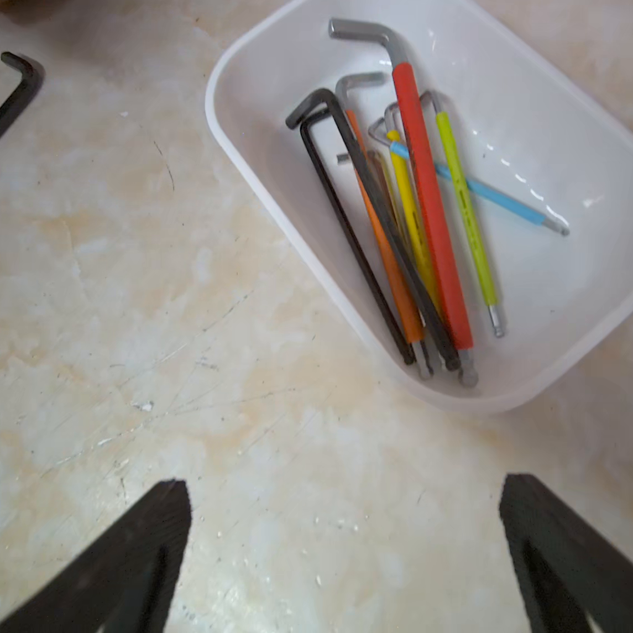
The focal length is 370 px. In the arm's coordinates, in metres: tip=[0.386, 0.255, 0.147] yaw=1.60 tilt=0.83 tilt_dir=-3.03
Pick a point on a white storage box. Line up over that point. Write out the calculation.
White storage box: pixel (599, 268)
Spot straight below the gripper: (359, 475)
Error right in the image ≈ 0.146 m
Error up in the image ≈ 0.109 m
Image right, in the arm's axes = (cos(yaw), sin(yaw)) = (cos(1.60), sin(1.60)) = (-0.029, 1.000)
Image up, in the arm's axes = (-sin(yaw), cos(yaw)) = (-1.000, -0.029)
Move = error right * image right + error up * image up = 0.146 * (-0.029, 1.000) + 0.109 * (-1.000, -0.029) = (-0.113, 0.143) m
Target = tip + move = (0.386, 0.255) + (-0.113, 0.143) = (0.273, 0.398) m
Distance to move = sqrt((-0.113)^2 + 0.143^2) = 0.182 m
Lined up to begin with (within 0.02 m)? 0.182 >= 0.02, so no
